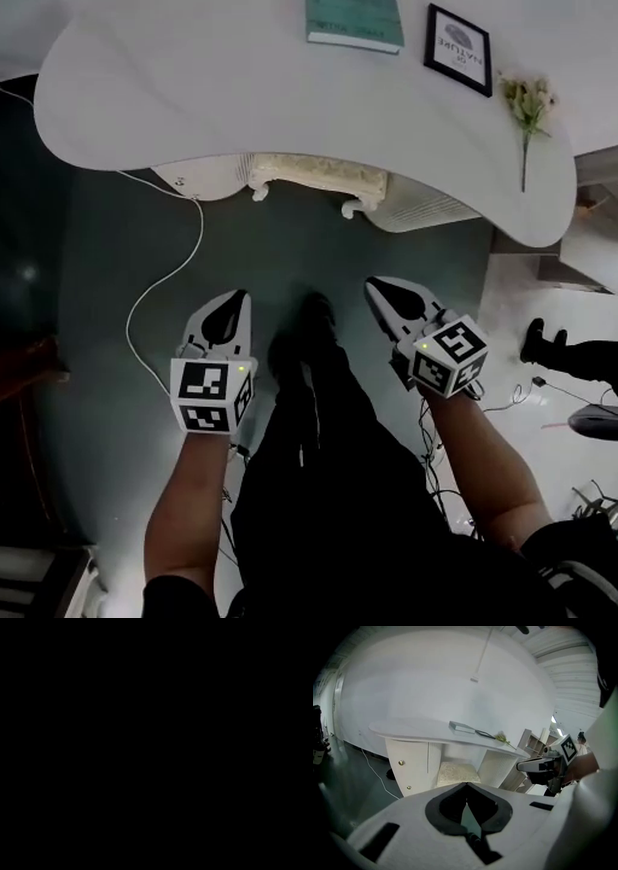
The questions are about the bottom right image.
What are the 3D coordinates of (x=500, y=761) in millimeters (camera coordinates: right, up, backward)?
(275, -111, -538)

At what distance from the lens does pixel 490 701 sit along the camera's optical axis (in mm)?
757

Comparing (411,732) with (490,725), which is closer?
(411,732)

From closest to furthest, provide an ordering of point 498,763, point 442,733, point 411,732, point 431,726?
point 411,732 < point 442,733 < point 431,726 < point 498,763

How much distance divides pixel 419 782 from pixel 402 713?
797 mm

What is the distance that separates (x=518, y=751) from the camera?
0.46 meters

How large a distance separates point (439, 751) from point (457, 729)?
0.20m

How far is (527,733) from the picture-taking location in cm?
95.4

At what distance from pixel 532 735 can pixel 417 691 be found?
1769 millimetres

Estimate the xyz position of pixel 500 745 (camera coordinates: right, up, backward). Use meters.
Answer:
(0.227, 0.013, -0.449)

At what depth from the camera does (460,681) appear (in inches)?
24.53

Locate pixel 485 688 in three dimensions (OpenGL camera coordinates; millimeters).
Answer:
(236, 694, -688)

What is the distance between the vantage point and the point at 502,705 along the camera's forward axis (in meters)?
0.80

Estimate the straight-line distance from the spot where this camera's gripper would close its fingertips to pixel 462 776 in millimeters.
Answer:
499

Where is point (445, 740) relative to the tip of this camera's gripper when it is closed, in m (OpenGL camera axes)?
(-0.089, 0.080, -0.169)

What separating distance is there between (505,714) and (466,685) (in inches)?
24.12

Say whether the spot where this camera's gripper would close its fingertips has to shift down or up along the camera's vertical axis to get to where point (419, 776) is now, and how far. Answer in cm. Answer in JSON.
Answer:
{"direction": "down", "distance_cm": 13.8}

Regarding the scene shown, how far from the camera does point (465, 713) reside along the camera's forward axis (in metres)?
0.77

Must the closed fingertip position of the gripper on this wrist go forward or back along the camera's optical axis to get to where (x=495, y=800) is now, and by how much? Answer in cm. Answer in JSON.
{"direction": "back", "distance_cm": 5.8}

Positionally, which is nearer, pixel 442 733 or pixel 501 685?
pixel 442 733

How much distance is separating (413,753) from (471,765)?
0.59m

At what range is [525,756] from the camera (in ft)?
1.34

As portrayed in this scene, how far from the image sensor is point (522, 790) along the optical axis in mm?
1289

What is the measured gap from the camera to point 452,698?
0.68m

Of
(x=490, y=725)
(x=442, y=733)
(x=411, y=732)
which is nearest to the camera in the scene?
(x=411, y=732)

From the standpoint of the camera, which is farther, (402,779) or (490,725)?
(490,725)

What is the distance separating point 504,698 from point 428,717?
97.0cm
